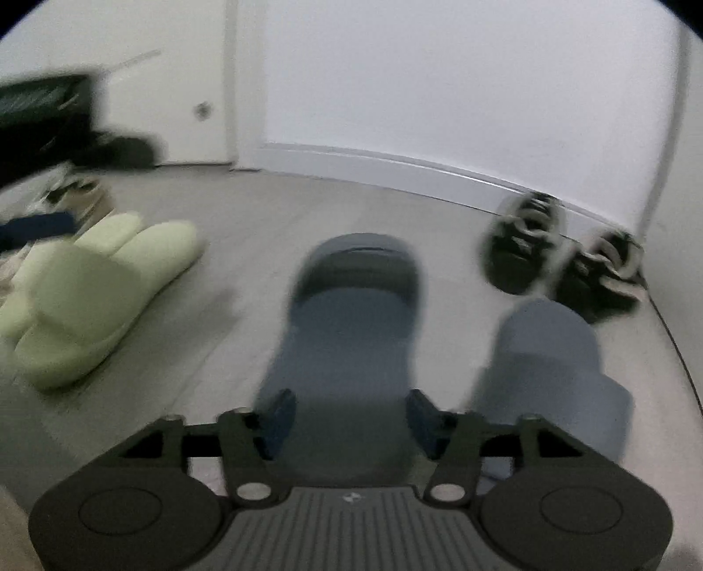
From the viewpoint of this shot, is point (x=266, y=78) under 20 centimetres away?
No.
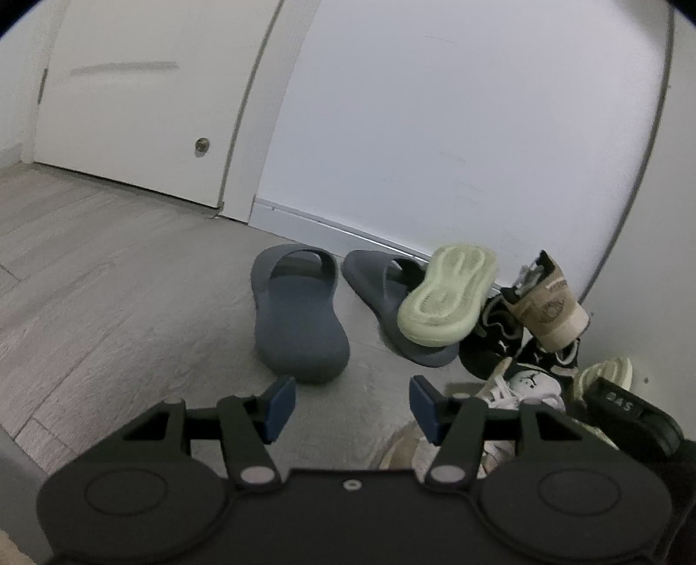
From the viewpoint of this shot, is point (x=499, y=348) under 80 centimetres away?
Yes.
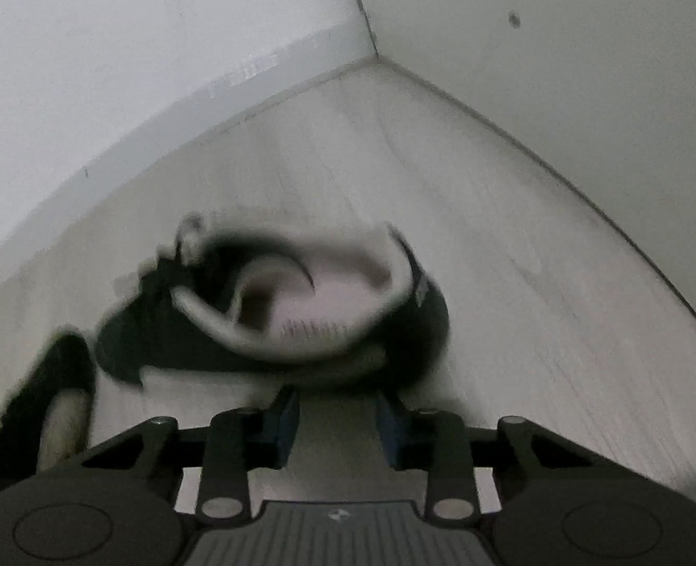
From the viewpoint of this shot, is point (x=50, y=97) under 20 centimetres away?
No.
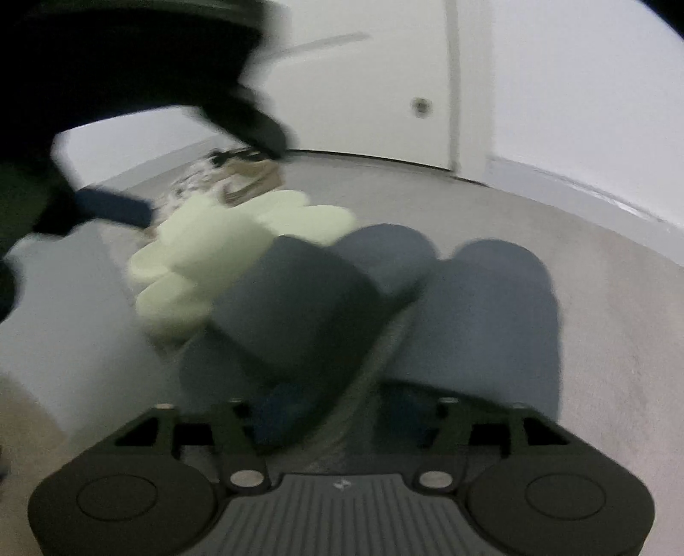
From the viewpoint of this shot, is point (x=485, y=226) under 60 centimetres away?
Yes.
